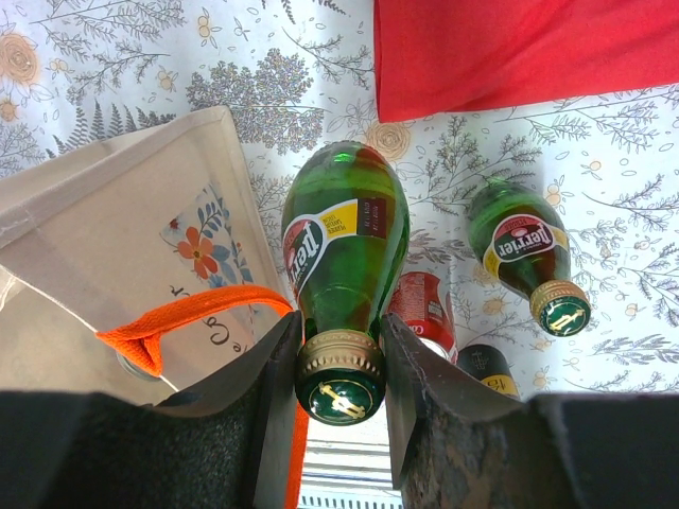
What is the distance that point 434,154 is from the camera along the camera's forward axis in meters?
0.37

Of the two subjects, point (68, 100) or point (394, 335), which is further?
point (68, 100)

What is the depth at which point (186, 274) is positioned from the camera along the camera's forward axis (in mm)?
290

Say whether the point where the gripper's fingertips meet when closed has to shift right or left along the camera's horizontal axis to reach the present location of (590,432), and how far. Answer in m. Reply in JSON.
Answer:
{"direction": "right", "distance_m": 0.020}

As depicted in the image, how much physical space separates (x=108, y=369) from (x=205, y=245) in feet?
0.53

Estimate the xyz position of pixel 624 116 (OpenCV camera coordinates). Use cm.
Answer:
(23.1, -11.8, 33.7)

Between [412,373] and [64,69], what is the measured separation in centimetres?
46.8

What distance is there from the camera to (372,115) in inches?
14.51

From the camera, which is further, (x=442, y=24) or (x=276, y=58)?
(x=276, y=58)

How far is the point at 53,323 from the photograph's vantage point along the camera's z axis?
33.4 cm

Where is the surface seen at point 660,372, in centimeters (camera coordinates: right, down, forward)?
(32.6, 11.7, 42.2)

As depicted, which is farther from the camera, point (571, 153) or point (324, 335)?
point (571, 153)

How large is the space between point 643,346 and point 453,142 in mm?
284

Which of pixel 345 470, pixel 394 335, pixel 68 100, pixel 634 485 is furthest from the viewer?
pixel 345 470

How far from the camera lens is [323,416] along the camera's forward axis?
12.5 cm

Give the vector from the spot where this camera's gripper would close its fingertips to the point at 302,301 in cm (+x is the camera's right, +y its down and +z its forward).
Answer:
(-1.5, -0.2, 0.9)

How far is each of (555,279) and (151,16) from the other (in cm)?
39.2

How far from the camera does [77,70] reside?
0.40 meters

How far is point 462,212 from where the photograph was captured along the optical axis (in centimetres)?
39.0

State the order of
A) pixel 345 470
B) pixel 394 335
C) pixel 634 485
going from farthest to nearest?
pixel 345 470, pixel 394 335, pixel 634 485

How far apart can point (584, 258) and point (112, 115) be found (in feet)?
1.56

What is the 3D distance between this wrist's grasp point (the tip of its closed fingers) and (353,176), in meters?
0.07

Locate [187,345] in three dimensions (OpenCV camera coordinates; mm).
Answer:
(-94, 52, 249)

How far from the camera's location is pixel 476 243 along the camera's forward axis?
318 mm

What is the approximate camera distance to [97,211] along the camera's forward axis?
0.754 feet

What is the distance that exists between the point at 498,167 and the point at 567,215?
0.258 feet

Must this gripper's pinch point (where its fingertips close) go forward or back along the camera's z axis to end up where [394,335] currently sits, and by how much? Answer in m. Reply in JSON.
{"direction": "back", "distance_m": 0.036}
